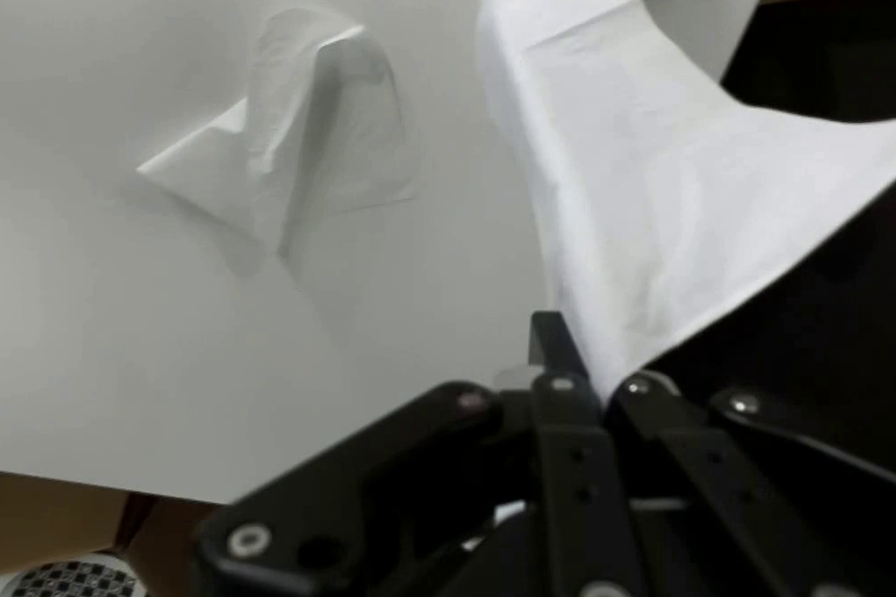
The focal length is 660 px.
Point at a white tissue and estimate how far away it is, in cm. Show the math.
Location: (303, 153)
Edges: (236, 226), (384, 56)
Size in the image = √((384 − 236)² + (226 − 56)²) = 225 px
Physical size ≈ 17.8 cm
Depth = focal length × physical size / size in the image = 660 × 17.8 / 225 = 52.2 cm
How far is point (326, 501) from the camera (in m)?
0.093
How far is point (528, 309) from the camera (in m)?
0.606
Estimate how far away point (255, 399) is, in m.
0.613
